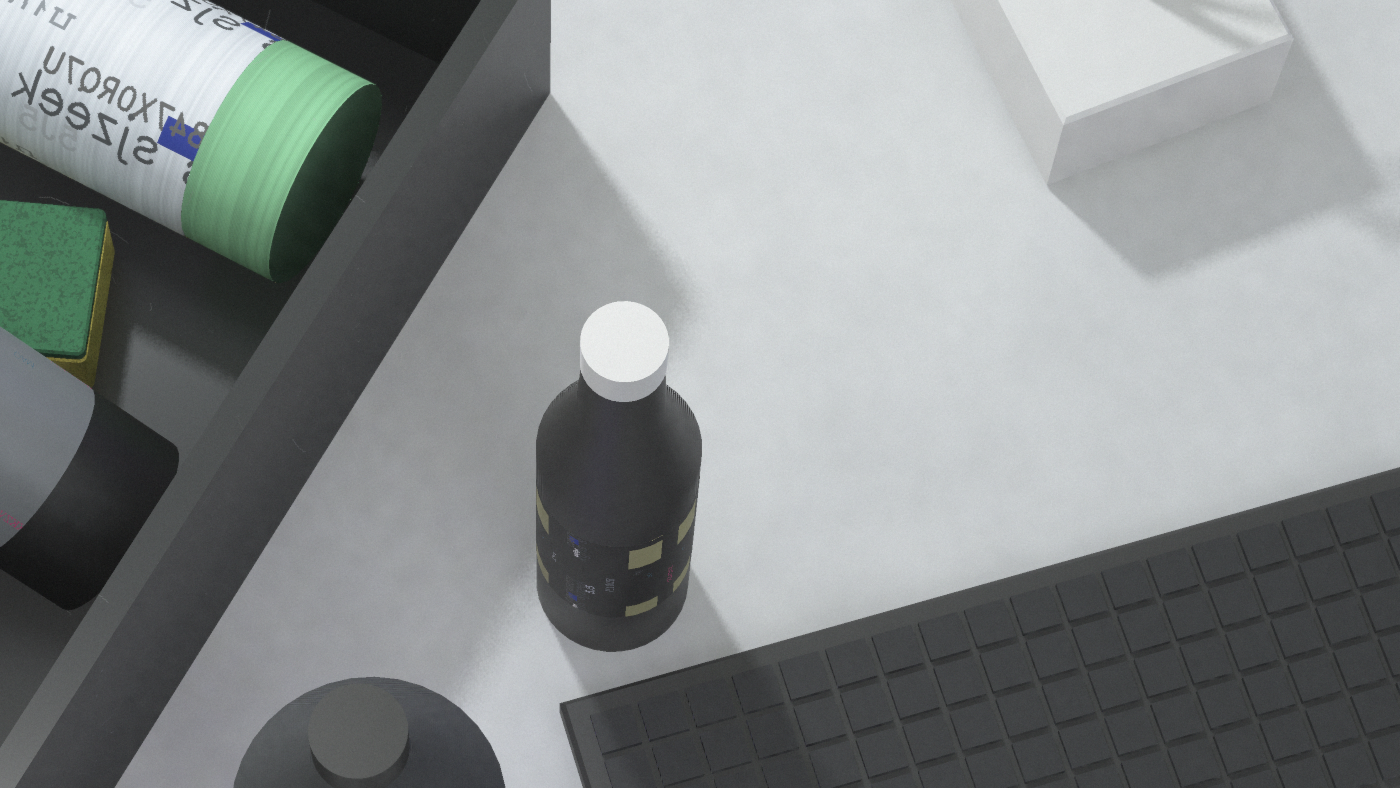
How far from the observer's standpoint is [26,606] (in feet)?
4.80

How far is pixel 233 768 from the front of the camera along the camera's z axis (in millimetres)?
1444

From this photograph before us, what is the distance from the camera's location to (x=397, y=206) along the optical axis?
4.670 ft

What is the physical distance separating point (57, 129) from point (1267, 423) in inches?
19.57

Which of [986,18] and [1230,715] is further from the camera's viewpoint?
[986,18]

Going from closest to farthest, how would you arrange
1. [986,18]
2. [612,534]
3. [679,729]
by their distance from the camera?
[612,534]
[679,729]
[986,18]

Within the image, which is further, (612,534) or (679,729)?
(679,729)

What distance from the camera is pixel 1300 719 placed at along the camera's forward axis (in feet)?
4.76

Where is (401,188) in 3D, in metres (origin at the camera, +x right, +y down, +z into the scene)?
(-0.113, -0.077, 1.417)

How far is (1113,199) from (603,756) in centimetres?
32.5

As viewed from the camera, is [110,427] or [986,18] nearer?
[110,427]

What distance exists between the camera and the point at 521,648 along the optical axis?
1468 mm

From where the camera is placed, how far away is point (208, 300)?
1.52 m

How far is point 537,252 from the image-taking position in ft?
5.04

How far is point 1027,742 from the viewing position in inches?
56.82

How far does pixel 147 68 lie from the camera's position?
57.49 inches

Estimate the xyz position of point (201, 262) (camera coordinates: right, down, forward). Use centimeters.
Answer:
(-20.2, -5.3, 152.5)

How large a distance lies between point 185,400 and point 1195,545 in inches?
15.94

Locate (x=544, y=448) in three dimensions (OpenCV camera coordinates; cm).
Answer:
(-5.6, 2.0, 134.4)

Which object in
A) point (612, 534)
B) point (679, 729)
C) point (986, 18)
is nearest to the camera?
point (612, 534)

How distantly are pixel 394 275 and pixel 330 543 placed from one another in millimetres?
109

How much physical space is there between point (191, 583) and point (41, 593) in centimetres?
6.5

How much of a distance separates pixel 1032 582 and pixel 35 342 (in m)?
0.40
